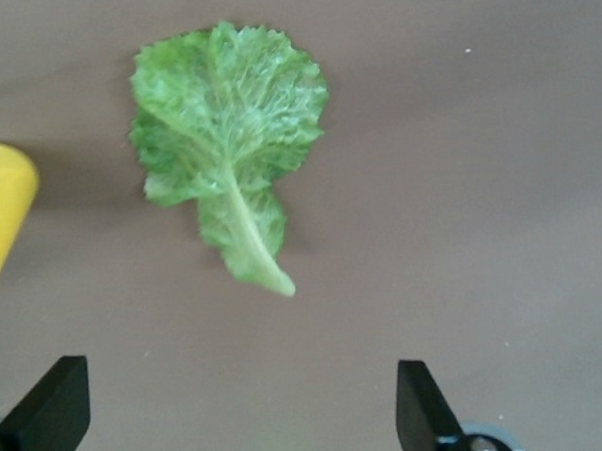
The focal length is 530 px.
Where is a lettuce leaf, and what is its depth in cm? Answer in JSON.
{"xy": [231, 99], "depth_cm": 29.8}
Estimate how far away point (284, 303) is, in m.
0.40
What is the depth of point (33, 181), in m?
0.31
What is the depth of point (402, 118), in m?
0.34
